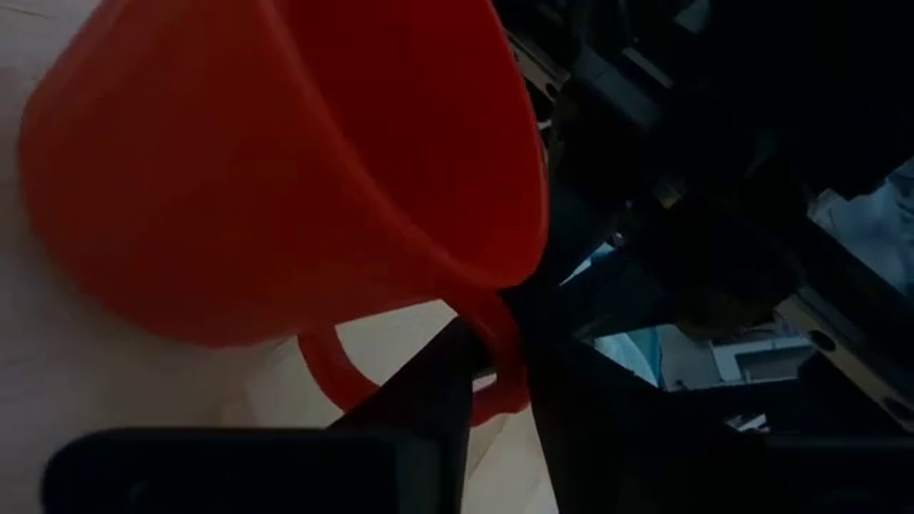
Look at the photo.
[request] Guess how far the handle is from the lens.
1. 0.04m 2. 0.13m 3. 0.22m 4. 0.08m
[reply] 2
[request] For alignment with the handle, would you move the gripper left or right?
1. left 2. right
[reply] 1
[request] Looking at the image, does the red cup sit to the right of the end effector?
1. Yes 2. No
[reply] 2
